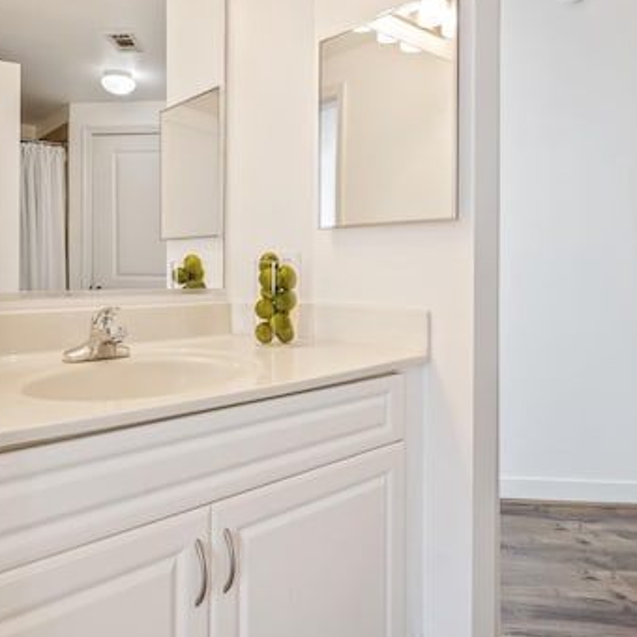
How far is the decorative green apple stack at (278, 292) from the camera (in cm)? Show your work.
Opposite edges: (273, 252), (269, 343)
Physical size ≈ 24.4 cm
Size in pixels = √((273 - 269)² + (343 - 252)²) = 91 px
Focal length ≈ 580 px
Depth = focal length · physical size / size in pixels = 580 · 24.4 / 91 = 155.5 cm
